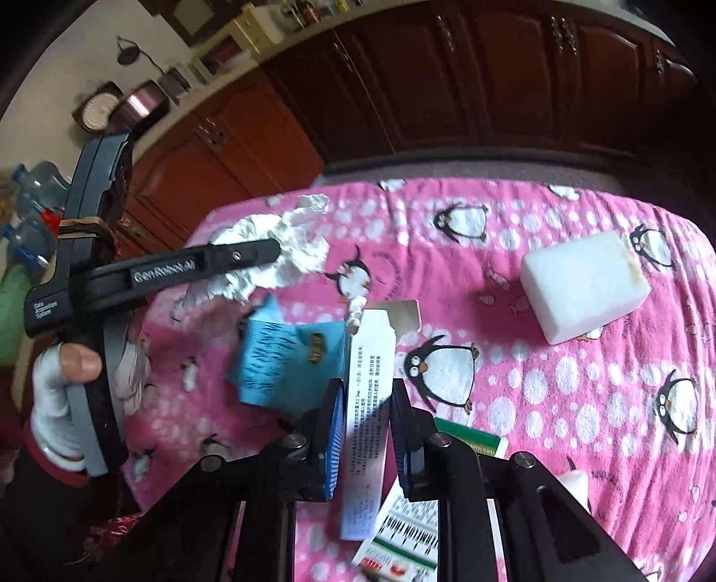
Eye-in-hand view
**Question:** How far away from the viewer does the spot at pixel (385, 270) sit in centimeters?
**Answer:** 23

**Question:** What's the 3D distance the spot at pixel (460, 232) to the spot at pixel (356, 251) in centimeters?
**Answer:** 10

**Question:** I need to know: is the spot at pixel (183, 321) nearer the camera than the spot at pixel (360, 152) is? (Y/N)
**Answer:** Y

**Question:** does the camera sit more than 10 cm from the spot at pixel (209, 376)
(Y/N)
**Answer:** Y

